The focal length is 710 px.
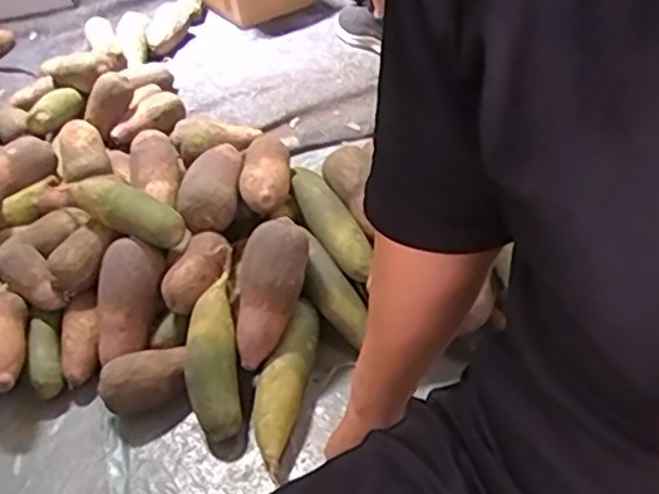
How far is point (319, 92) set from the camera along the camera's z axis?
1424 mm

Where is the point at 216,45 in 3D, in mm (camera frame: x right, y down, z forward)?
(-270, -481, 1686)

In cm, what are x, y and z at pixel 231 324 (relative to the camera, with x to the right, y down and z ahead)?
(-11.7, 9.2, 83.9)

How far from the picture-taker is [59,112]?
4.382 ft

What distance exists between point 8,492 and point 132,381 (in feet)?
0.602

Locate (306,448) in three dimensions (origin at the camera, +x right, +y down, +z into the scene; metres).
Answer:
(-0.025, 0.224, 0.785)

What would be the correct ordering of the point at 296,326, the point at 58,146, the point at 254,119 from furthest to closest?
the point at 254,119
the point at 58,146
the point at 296,326

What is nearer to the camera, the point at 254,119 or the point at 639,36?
the point at 639,36

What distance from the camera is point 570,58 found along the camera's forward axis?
21.4cm

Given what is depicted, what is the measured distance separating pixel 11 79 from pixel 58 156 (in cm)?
60.2

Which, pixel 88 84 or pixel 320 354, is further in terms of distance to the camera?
pixel 88 84

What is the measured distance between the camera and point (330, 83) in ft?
4.776

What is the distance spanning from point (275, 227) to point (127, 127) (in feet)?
1.989

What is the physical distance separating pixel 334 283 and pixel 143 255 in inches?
9.78

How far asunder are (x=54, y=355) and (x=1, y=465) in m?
0.145

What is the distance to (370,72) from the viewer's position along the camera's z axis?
1442 mm

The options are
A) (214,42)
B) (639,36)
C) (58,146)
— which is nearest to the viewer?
(639,36)

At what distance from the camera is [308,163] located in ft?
4.087

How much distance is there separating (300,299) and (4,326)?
0.368 metres

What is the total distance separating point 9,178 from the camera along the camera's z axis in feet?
3.643

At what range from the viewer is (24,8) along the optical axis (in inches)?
76.20

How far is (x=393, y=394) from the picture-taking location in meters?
0.524

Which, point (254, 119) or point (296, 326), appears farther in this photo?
point (254, 119)
